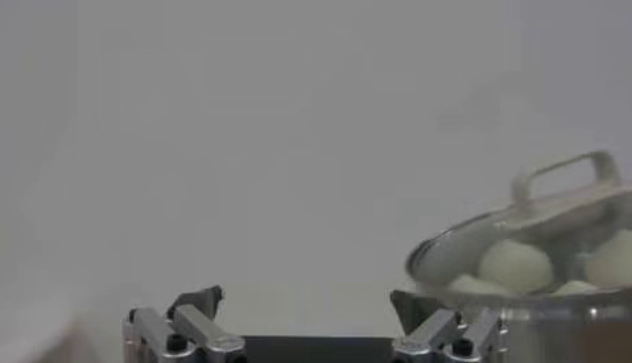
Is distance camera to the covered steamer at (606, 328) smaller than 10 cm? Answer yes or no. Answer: No
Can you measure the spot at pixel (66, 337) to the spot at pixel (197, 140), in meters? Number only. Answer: 0.390
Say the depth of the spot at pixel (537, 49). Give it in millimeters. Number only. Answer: 704
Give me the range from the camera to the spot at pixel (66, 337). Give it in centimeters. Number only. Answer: 68.5
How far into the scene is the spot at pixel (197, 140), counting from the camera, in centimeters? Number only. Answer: 70.0
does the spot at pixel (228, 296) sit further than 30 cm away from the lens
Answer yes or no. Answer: Yes
